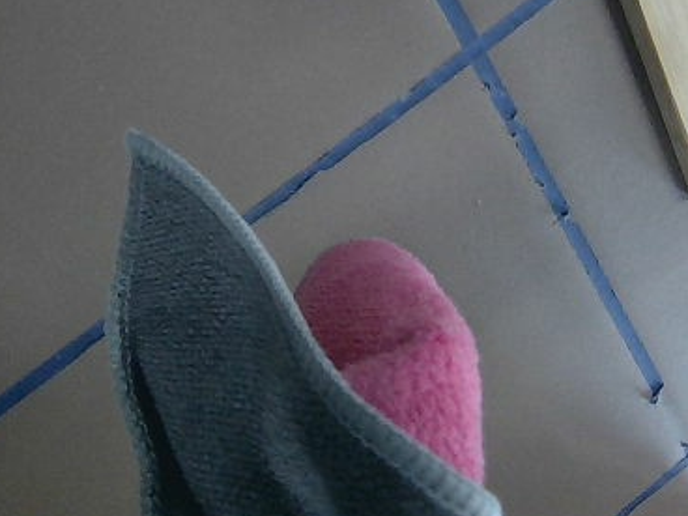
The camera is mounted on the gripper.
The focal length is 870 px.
Which has the larger depth value, point <217, 131> or point <444, 193>? Format: JSON
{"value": "point <444, 193>"}
distance from camera to point <346, 66>? Use centimetres. Format: JSON
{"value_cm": 42.1}
I'm wondering how far point <444, 193> is from point <629, 62>. Use centimetres. Format: JSON
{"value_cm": 12.9}
From this vantage point, how far off is point <445, 90>? Use centimetres. Format: JSON
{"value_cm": 44.6}
